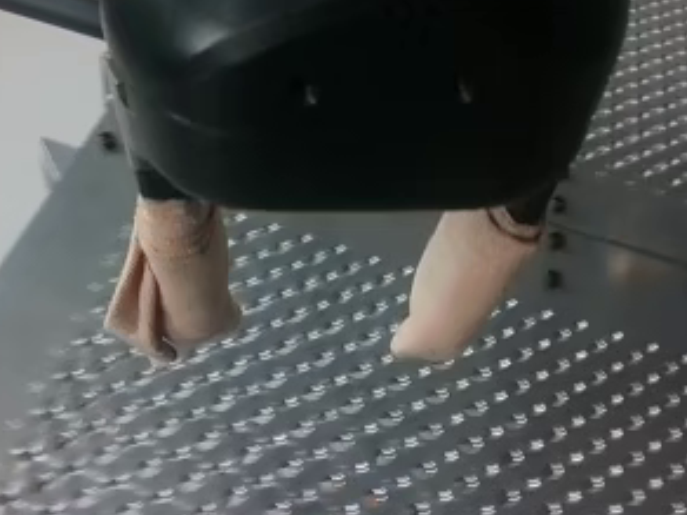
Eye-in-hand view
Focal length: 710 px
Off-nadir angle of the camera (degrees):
40°
